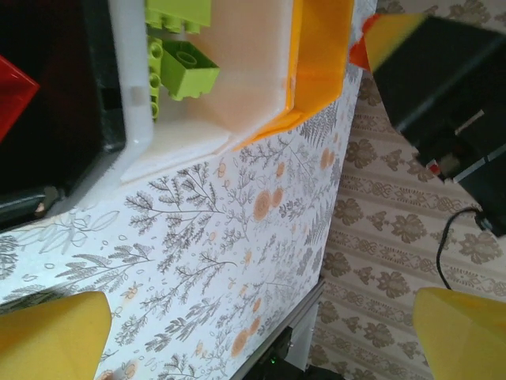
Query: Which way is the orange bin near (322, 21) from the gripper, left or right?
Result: right
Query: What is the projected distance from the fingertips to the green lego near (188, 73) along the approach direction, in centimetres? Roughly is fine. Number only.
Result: 12
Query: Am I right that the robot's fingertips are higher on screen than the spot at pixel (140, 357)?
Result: yes
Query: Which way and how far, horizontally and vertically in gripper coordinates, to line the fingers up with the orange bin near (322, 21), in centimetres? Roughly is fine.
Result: right 6 and up 9
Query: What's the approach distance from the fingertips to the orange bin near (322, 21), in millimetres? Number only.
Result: 243
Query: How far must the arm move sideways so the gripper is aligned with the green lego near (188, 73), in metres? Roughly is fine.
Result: left 0.04
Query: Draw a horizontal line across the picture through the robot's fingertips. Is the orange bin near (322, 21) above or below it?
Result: above
